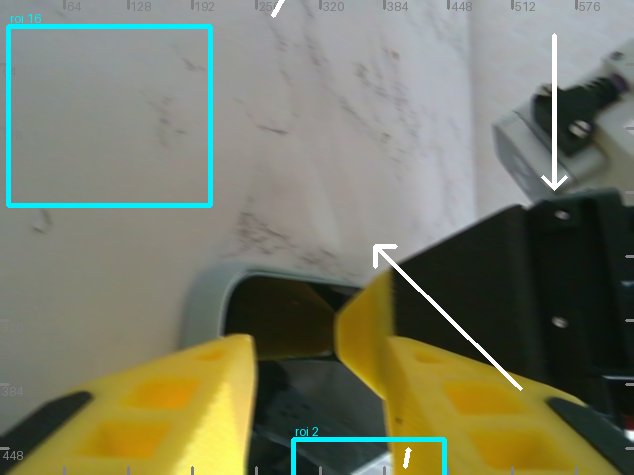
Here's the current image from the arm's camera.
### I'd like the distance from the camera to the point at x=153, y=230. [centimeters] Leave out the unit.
9.2

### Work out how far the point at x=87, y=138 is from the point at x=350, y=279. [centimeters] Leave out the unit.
13.4

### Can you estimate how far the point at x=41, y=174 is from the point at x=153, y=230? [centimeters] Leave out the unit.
2.6

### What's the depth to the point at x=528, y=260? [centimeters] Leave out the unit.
9.1

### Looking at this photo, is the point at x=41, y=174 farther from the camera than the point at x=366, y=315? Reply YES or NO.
NO

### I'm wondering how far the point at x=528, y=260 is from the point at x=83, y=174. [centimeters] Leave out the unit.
10.0

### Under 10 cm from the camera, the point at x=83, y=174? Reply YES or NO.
YES

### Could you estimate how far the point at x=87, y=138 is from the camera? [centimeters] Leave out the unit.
7.9

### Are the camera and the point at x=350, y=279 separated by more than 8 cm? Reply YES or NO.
YES

